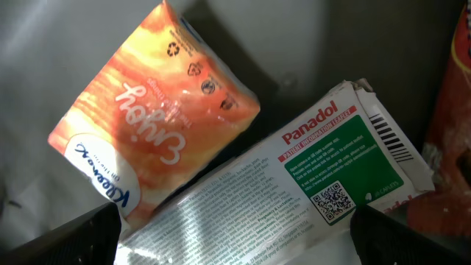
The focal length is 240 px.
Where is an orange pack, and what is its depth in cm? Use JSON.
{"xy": [164, 107], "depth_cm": 8.3}
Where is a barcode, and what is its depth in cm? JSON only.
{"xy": [333, 201], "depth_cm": 9.2}
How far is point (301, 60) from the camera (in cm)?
10.5
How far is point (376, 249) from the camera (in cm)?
8.0
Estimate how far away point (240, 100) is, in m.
0.082
